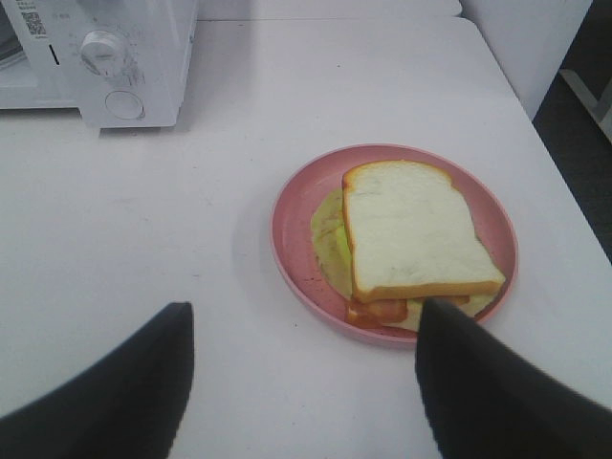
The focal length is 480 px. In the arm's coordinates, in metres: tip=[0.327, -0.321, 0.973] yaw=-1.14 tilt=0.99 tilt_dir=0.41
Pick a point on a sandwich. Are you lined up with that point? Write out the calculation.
Sandwich: at (410, 235)
Where the gripper would land if lowered straight down: below the image
Offset right in the image ~ 0.093 m
Offset up in the image ~ 0.157 m
Image right, in the arm's axes = (cos(yaw), sin(yaw)) = (cos(-1.14), sin(-1.14)) = (0.418, -0.909)
Image up, in the arm's axes = (-sin(yaw), cos(yaw)) = (0.909, 0.418)
Move = offset right * image right + offset up * image up = 0.093 * (0.418, -0.909) + 0.157 * (0.909, 0.418) = (0.182, -0.019) m
Target = tip + move = (0.327, -0.321) + (0.182, -0.019) = (0.509, -0.340) m
Distance to move = sqrt(0.182**2 + (-0.019)**2) = 0.183 m
Lined up (within 0.02 m)? 0.183 >= 0.02, so no
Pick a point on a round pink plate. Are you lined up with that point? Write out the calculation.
Round pink plate: at (292, 205)
Where the gripper would land if lowered straight down: below the image
Offset right in the image ~ 0.002 m
Offset up in the image ~ 0.218 m
Image right, in the arm's axes = (cos(yaw), sin(yaw)) = (cos(-1.14), sin(-1.14)) = (0.418, -0.909)
Image up, in the arm's axes = (-sin(yaw), cos(yaw)) = (0.909, 0.418)
Move = offset right * image right + offset up * image up = 0.002 * (0.418, -0.909) + 0.218 * (0.909, 0.418) = (0.199, 0.089) m
Target = tip + move = (0.327, -0.321) + (0.199, 0.089) = (0.526, -0.232) m
Distance to move = sqrt(0.199**2 + 0.089**2) = 0.218 m
Lined up (within 0.02 m)? 0.218 >= 0.02, so no
